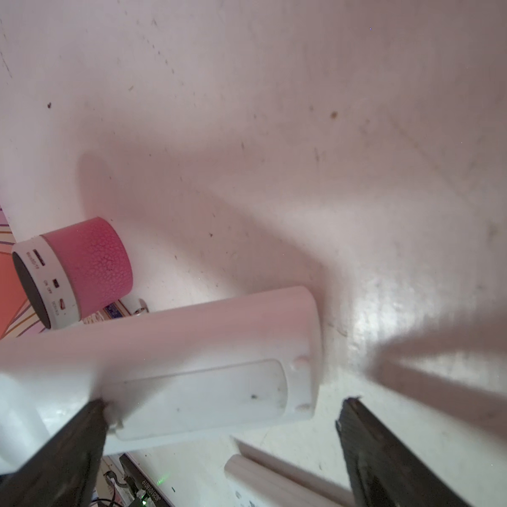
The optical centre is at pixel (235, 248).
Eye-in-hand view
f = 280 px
**Question:** Position of the pink speaker w.r.t. the fingertips, camera axes x right, y up, z backward, in centimetres.
**Answer:** (-9.2, 3.9, -8.5)

